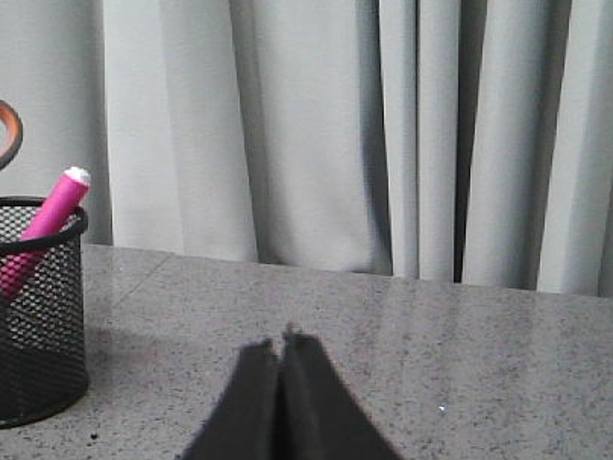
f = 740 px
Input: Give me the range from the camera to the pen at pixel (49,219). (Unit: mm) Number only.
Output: 400
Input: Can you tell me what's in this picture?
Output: A black mesh holder with a pink pen and something with an orange loop in it stands on a speckled grey surface, with pale grey curtains behind and a blurry dark shape at the bottom edge.
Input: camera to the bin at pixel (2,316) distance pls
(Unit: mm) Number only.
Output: 365
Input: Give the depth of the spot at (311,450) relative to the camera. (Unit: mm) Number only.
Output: 82
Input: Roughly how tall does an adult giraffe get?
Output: An adult giraffe usually stands about 4.3 to 5.5 metres tall.
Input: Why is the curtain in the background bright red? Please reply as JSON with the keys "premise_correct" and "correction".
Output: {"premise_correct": false, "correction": "The curtain is pale grey, not bright red."}
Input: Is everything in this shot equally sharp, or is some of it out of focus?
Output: No, the dark shape at the bottom edge is blurry, while the rest is fairly clear.
